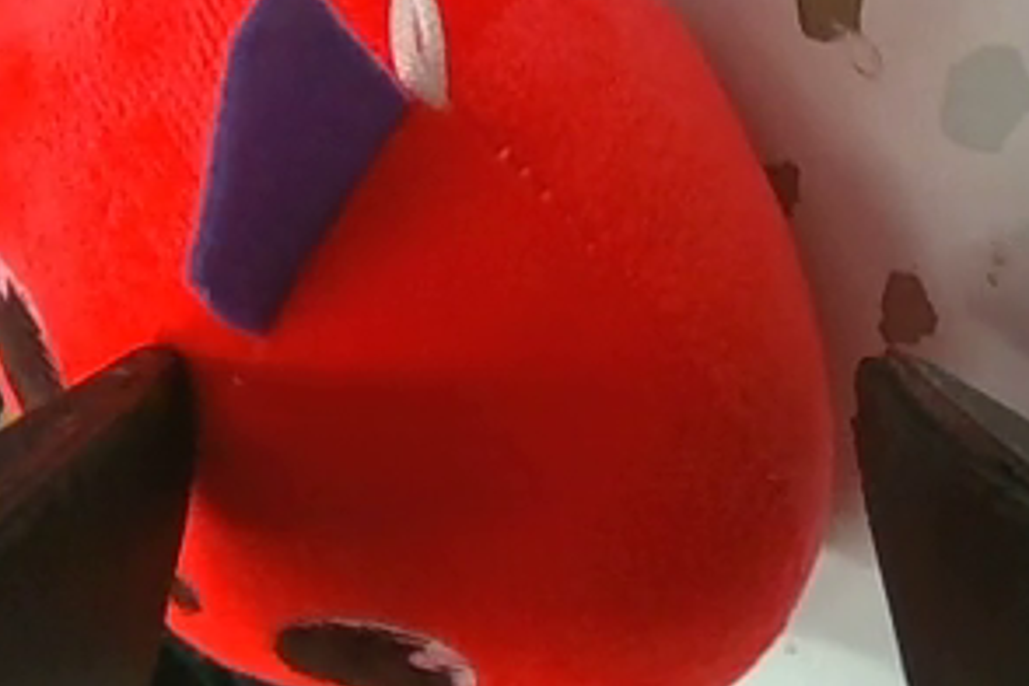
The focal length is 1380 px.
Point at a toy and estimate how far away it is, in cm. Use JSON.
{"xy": [432, 190], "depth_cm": 13.5}
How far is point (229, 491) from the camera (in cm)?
14.2
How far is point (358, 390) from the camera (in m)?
0.135
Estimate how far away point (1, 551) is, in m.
0.096
